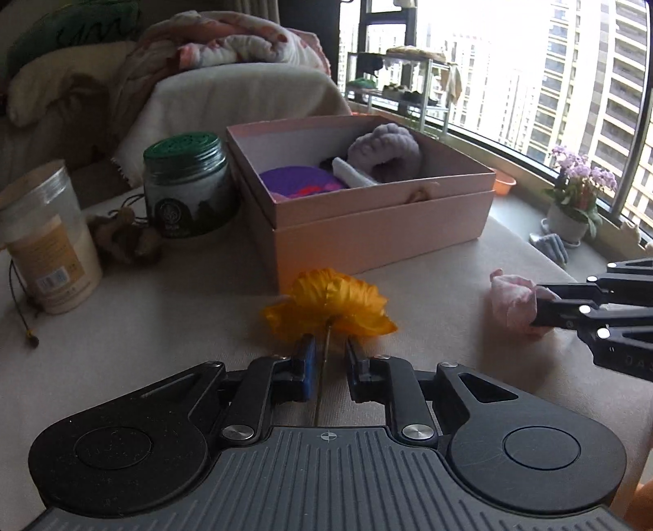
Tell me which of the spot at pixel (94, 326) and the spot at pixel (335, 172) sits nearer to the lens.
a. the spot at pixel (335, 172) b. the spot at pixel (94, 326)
b
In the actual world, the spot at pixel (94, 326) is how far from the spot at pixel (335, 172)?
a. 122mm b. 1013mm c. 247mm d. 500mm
c
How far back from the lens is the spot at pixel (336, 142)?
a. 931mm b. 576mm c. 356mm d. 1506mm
c
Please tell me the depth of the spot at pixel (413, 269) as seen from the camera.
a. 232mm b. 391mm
a
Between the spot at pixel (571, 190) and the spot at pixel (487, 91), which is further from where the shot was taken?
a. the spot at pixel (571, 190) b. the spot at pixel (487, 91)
b
